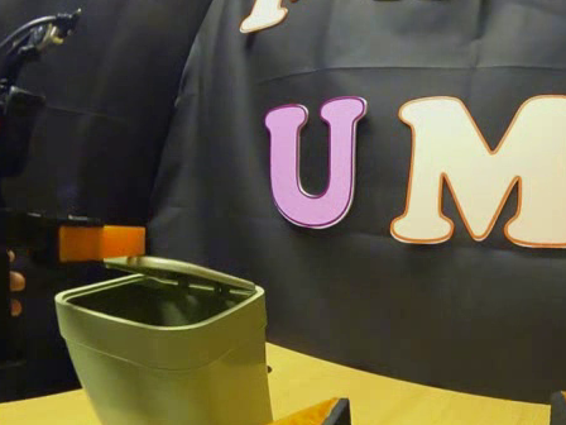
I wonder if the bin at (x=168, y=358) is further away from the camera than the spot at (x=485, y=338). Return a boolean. False
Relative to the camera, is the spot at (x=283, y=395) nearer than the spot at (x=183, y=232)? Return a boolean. True
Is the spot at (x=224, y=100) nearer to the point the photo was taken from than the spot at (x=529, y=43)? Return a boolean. False
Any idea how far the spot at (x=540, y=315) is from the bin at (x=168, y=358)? 60.9 centimeters.
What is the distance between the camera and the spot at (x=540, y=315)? 57.9 centimeters.
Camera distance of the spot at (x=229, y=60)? 112.4 centimeters.
